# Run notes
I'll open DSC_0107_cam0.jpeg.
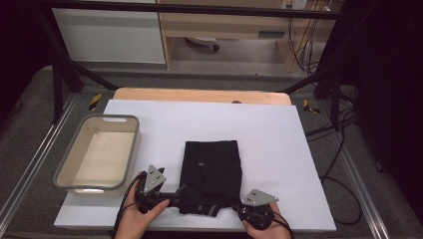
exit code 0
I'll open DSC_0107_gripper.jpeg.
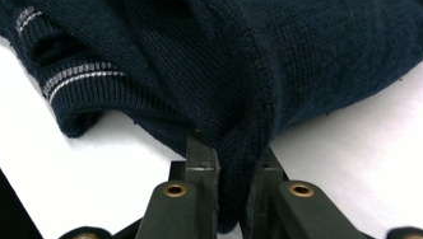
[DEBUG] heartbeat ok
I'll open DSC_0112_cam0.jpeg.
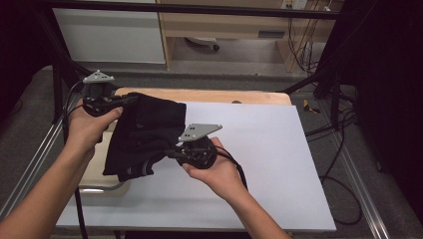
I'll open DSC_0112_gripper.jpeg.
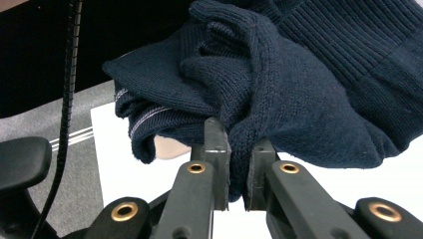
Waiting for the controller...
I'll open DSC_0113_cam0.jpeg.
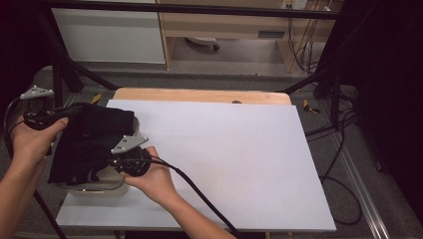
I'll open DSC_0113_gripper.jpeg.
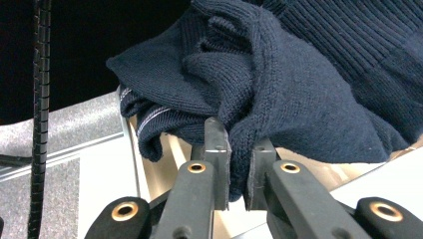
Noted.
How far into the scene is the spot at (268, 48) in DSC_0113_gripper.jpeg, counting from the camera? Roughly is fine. 4 inches
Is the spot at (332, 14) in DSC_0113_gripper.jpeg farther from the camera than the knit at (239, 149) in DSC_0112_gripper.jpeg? Yes
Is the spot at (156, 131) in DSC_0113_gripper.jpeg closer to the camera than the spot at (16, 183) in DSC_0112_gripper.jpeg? Yes
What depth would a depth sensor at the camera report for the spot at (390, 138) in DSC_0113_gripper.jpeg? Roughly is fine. 6 inches
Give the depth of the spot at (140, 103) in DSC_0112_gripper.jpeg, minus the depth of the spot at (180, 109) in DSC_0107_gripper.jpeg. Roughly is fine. 1 inch
